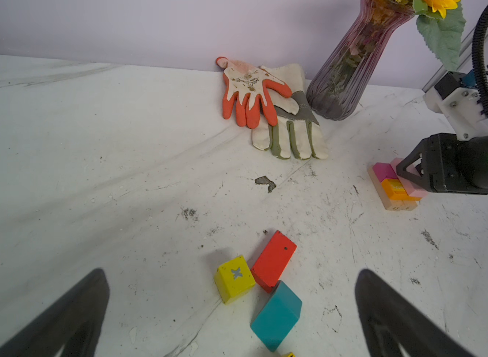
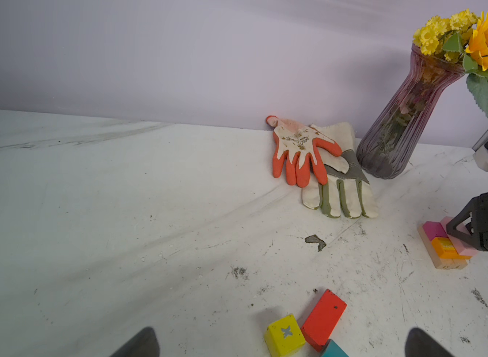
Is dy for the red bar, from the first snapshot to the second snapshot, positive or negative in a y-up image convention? negative
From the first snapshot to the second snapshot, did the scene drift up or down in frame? down
